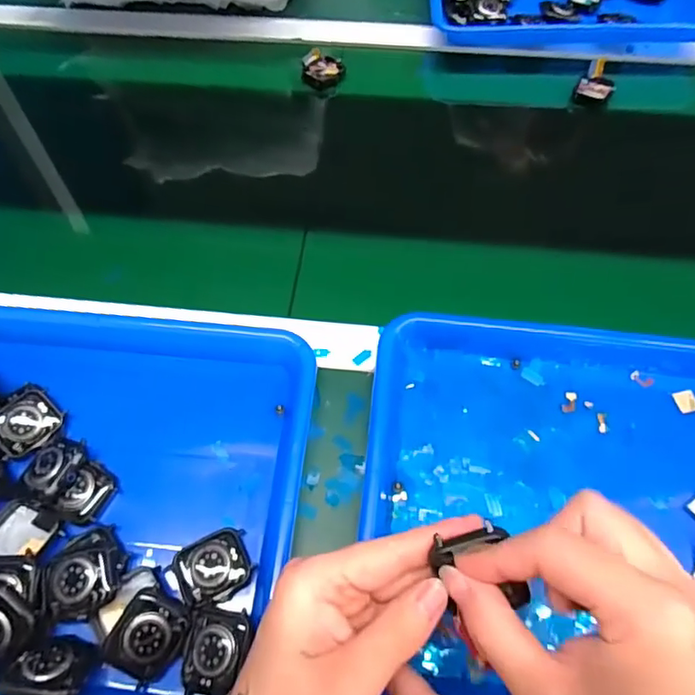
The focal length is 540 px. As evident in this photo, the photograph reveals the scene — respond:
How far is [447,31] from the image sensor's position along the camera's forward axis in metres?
0.60

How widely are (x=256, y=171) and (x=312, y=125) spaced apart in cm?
10.7

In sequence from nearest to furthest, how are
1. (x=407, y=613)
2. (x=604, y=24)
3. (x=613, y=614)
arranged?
1. (x=613, y=614)
2. (x=407, y=613)
3. (x=604, y=24)

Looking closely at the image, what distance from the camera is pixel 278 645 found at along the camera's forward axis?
0.22 metres

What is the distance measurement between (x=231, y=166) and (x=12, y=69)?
34.1cm

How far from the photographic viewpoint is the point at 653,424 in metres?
0.38

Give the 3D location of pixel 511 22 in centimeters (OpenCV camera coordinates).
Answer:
(18.5, -36.8, 60.3)

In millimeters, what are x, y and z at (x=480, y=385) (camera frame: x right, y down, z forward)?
(98, 28, 398)

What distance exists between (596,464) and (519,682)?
0.20 meters

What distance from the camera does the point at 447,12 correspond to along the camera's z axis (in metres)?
0.60

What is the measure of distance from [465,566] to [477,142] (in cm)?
76.9

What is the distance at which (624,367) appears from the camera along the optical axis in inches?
15.87

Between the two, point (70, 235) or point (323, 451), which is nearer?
point (323, 451)

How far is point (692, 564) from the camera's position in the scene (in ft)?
1.10

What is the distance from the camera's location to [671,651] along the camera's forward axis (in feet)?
0.59

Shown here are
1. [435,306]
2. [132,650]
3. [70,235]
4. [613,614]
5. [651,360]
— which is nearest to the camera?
[613,614]

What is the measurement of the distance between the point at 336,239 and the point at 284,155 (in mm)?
162

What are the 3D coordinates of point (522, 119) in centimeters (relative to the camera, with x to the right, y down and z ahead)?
(26.3, -34.3, 80.5)

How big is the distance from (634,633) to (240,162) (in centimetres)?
74.9

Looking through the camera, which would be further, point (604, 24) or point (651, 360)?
point (604, 24)

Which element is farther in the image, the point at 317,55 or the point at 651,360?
the point at 317,55

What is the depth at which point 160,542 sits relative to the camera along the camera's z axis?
34.1cm

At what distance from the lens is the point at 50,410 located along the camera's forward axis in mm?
372
